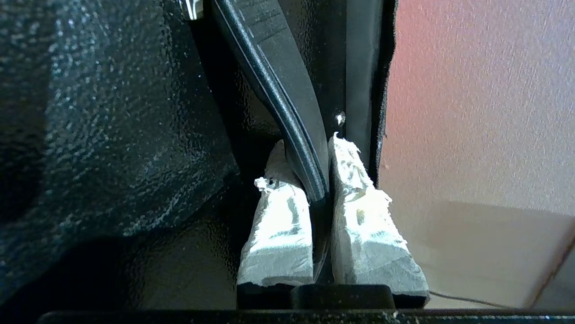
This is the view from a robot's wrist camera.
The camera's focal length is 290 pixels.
Pick the farther one: pixel (439, 34) or pixel (509, 15).
Pixel (439, 34).

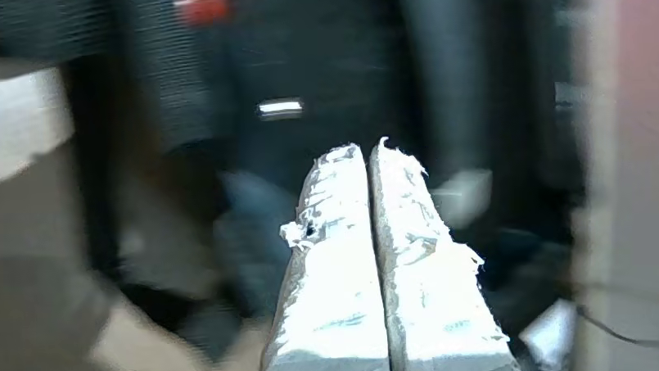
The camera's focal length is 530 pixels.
Pick the farther one: pixel (653, 242) or pixel (119, 328).
Pixel (653, 242).

